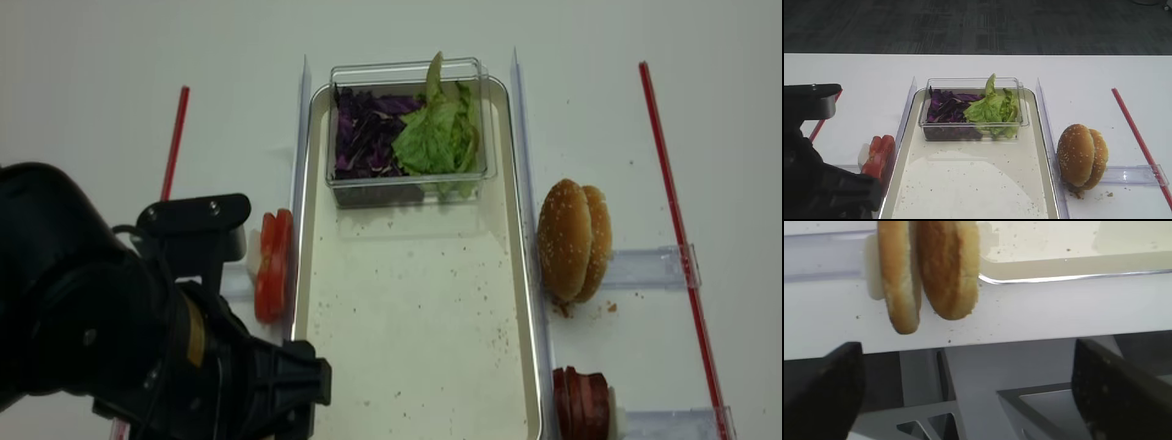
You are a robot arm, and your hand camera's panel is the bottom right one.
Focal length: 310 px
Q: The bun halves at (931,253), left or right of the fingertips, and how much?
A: left: 23 mm
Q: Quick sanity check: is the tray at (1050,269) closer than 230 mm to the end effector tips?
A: yes
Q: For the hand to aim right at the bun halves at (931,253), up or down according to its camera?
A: up
